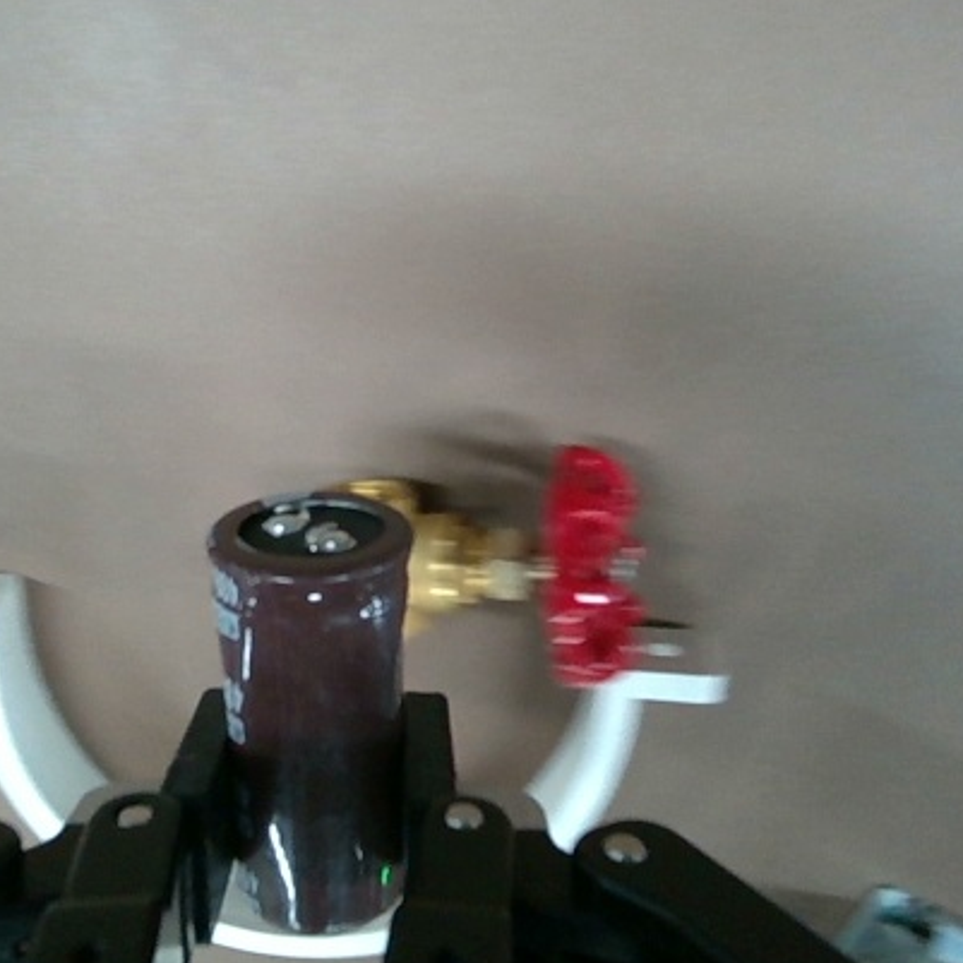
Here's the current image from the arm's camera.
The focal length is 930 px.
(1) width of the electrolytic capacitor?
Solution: 2.6 cm
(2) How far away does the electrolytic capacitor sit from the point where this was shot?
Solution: 13.3 cm
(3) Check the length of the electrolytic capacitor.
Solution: 6.8 cm
